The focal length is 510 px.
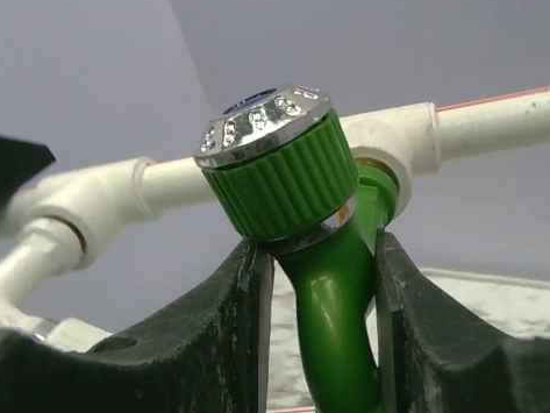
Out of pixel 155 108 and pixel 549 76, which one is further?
pixel 155 108

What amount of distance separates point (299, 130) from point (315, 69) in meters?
0.654

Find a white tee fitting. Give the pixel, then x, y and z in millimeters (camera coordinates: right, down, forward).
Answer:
[406,137], at (58, -30, 215)

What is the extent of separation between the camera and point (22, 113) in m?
0.691

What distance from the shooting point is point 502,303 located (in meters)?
0.663

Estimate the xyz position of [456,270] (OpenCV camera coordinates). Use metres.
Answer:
(0.283, 0.100, 0.761)

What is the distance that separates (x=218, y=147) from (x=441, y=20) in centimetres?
55.9

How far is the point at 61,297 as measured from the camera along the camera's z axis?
0.738 m

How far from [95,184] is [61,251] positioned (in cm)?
4.0

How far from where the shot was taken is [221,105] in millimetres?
904

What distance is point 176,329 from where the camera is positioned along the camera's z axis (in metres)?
0.073

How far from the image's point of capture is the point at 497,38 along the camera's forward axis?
56.0 centimetres

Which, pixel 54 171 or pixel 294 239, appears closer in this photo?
pixel 294 239

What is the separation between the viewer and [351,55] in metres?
0.693

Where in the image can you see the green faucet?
(335, 328)

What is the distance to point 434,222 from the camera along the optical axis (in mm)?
746

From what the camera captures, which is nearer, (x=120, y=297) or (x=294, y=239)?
(x=294, y=239)

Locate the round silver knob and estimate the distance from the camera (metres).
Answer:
[263, 119], 0.121 metres

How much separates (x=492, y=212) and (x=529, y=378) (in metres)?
0.706

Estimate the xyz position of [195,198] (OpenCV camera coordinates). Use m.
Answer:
(-0.037, -0.004, 0.253)
